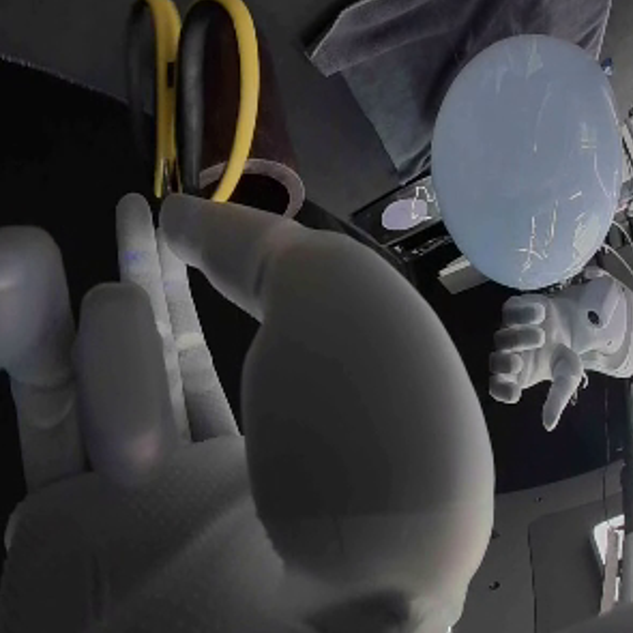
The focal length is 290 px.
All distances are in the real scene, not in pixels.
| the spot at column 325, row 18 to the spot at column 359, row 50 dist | 1.4 inches |
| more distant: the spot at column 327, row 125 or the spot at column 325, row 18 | The spot at column 327, row 125 |
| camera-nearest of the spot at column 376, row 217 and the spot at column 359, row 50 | The spot at column 359, row 50 |
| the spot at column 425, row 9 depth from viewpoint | 6.6 inches |
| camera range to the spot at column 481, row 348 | 92.4 inches |
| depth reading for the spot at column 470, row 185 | 8.4 inches |
